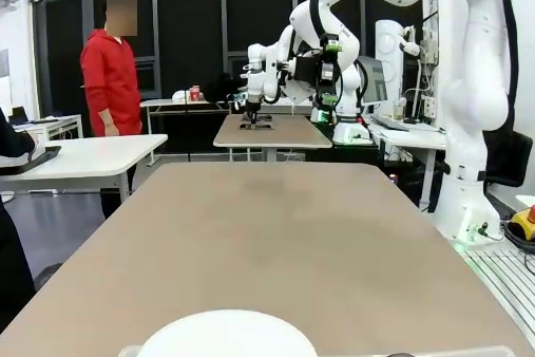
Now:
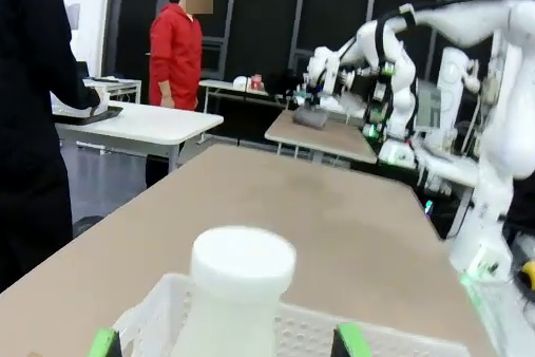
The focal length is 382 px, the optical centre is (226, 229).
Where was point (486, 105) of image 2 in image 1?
[429, 66]
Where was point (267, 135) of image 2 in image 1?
[216, 143]
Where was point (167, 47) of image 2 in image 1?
[100, 75]
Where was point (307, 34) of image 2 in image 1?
[237, 35]
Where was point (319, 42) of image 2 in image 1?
[250, 41]
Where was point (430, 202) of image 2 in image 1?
[393, 174]
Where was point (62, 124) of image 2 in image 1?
[1, 176]
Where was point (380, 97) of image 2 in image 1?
[329, 78]
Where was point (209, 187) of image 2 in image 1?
[163, 212]
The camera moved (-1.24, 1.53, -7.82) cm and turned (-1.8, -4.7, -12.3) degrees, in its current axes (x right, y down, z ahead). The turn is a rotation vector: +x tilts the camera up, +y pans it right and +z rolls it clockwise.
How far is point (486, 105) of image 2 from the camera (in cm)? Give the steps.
Same point in image 1: (429, 66)
Lens distortion: too large to triangulate
Depth: about 384.8 cm
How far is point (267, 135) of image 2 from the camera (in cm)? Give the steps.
Same point in image 1: (216, 143)
Lens distortion: small
Corrected for the turn = (216, 143) rotated by (1.8, 4.7, 12.3) degrees = (267, 133)
Disparity in y = 133 - 135 = -2 px, too small to triangulate
Depth: about 193.1 cm
